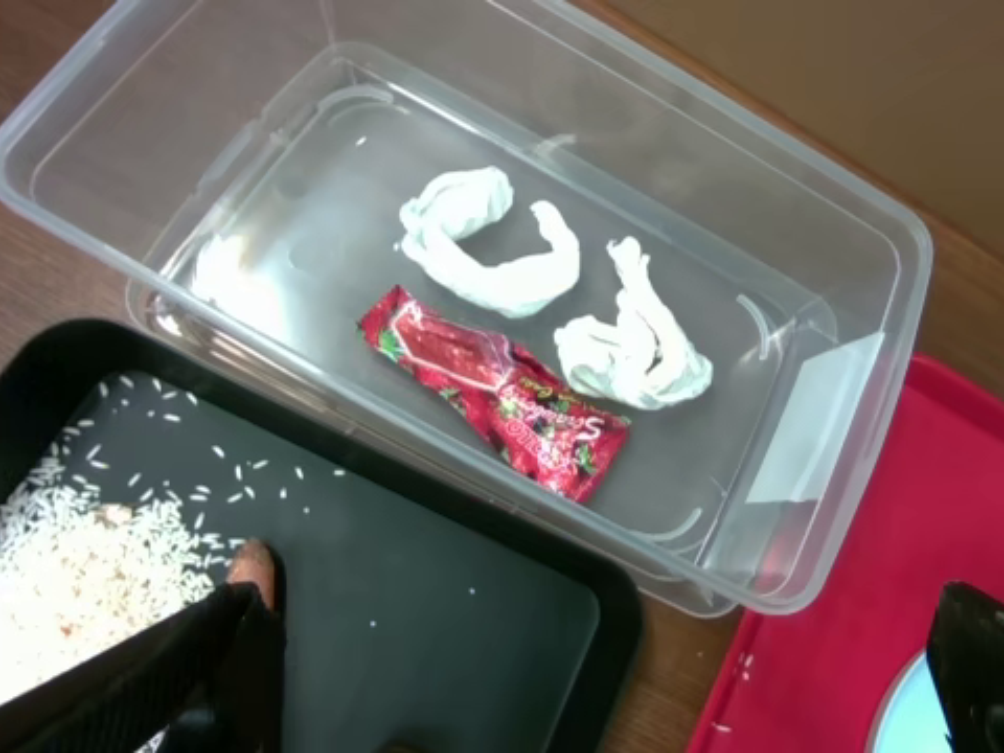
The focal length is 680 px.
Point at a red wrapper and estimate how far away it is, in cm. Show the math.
Location: (555, 438)
Edges: (375, 308), (607, 469)
Size in pixels = sqrt((607 - 375)**2 + (469 - 308)**2) = 282 px
Real size ~ 13.4 cm
Distance = focal length * real size / size in pixels = 680 * 13.4 / 282 = 32.3 cm
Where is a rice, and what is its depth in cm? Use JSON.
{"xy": [76, 572], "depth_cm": 27.6}
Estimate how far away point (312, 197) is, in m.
0.342
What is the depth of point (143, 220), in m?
0.299
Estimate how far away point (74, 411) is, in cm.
29.2
